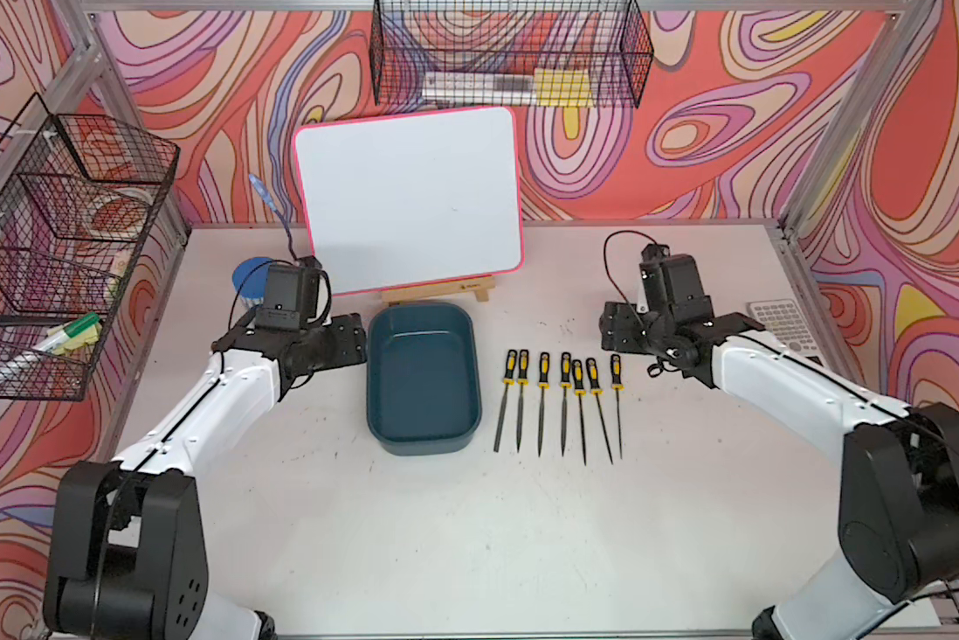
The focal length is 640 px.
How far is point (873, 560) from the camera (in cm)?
48.1
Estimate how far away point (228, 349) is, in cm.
62.6
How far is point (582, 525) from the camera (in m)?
0.88
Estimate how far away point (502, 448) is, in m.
0.94
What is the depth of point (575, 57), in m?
1.02
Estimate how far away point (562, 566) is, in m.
0.84
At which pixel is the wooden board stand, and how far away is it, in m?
(481, 288), 1.085 m
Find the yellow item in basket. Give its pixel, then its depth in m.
(548, 82), 0.923 m
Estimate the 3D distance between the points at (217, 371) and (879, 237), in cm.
99.3
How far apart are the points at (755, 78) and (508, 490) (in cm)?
75.7
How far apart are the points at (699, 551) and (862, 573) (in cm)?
38.4
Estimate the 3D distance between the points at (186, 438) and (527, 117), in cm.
78.8
